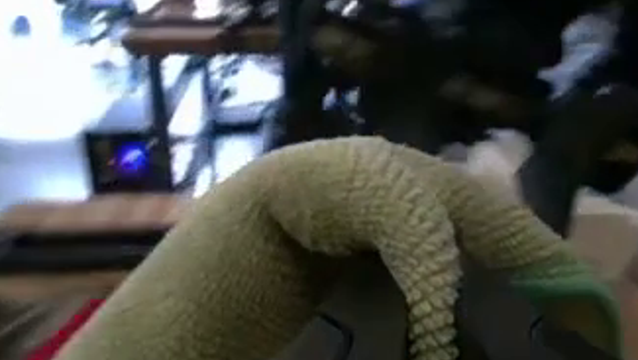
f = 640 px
Find the cloth. Give the pixel, then the depth in mm. [324, 239], 94 mm
how far between the surface at [179, 274] and the surface at [385, 8]
(in mm) No need to be exact. 200 mm
